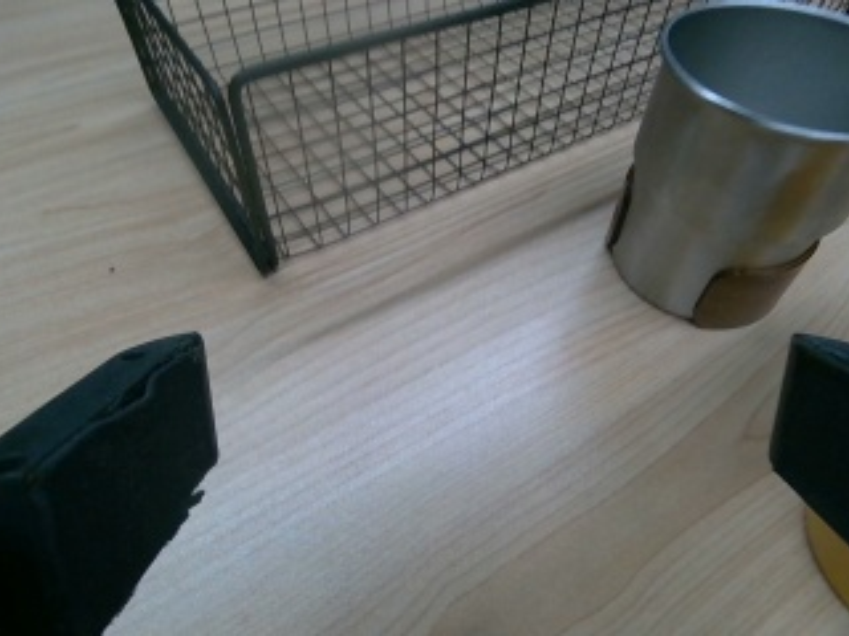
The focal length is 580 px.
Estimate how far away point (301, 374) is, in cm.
19.4
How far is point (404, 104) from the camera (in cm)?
27.3
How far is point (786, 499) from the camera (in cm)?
17.2
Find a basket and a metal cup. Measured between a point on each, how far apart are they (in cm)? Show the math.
Basket: pixel (351, 107), depth ≈ 28.9 cm
Metal cup: pixel (797, 96), depth ≈ 20.2 cm
Difference in the image plane ≈ 17.2 cm
Depth difference = 28.9 − 20.2 = 8.7 cm
Distance = √(difference in the image plane² + depth difference²) = √(17.2² + 8.7²) = 19.3 cm
